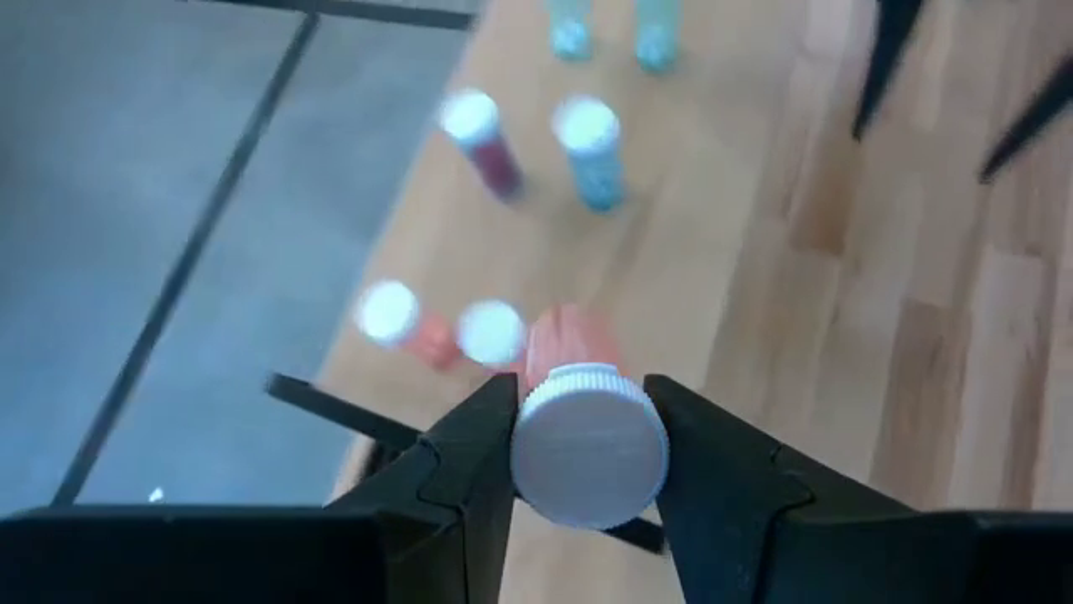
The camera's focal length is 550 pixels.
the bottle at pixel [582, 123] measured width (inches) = 0.9
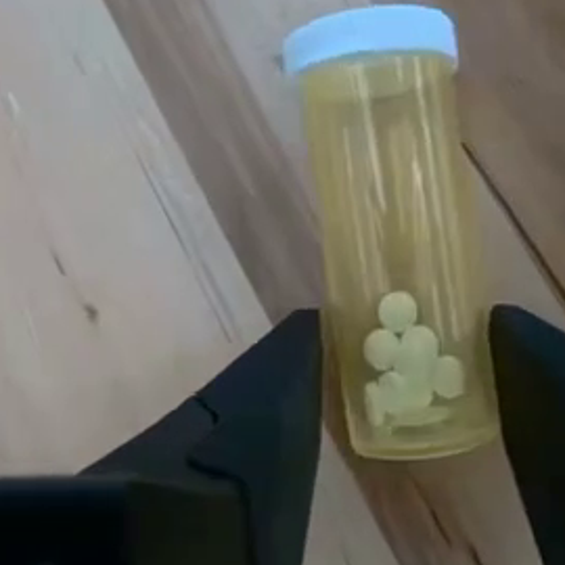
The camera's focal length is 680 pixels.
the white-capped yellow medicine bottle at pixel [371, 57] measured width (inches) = 0.9
